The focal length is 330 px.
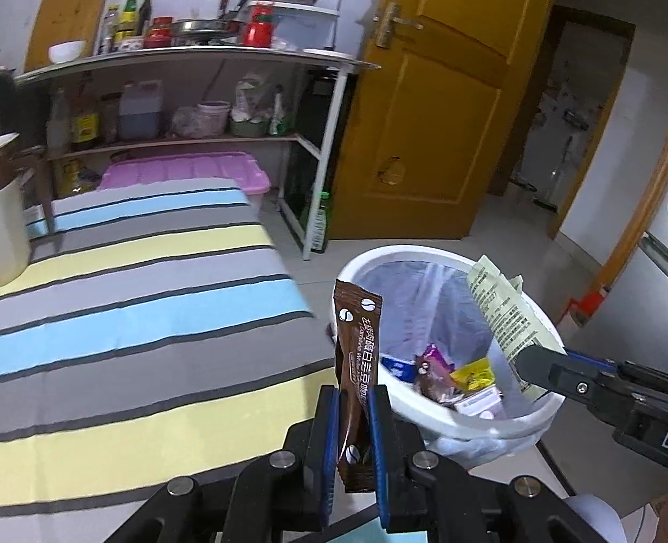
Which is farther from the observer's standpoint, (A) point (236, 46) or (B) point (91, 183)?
(B) point (91, 183)

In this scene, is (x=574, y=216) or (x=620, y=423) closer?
(x=620, y=423)

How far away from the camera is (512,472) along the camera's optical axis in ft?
2.138

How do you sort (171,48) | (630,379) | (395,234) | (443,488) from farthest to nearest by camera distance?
(395,234) > (171,48) > (630,379) > (443,488)

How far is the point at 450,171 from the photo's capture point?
1392 millimetres

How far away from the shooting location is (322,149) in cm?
101.0

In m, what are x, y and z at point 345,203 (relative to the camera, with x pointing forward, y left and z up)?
(1.303, -0.045, 0.270)

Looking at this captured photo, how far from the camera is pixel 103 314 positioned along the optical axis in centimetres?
21.9

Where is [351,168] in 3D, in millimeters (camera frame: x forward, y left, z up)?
(1221, -61, 392)

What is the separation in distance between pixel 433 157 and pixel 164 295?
1.302m

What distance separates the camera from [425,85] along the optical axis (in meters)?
1.093

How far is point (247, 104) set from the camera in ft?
3.360

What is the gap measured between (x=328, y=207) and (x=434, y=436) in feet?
3.509

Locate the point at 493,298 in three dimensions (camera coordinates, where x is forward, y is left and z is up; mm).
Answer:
(168, -87, -13)

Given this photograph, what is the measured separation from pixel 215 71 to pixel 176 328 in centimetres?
123.8

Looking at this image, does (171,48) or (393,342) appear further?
(171,48)

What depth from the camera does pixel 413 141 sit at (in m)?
1.238

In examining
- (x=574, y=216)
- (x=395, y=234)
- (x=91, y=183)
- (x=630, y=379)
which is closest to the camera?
(x=630, y=379)

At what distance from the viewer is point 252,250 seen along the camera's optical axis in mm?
325

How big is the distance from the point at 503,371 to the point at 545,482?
0.633m

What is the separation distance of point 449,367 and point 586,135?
3.747m

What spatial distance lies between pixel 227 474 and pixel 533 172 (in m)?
3.578

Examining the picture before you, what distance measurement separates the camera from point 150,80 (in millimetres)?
889
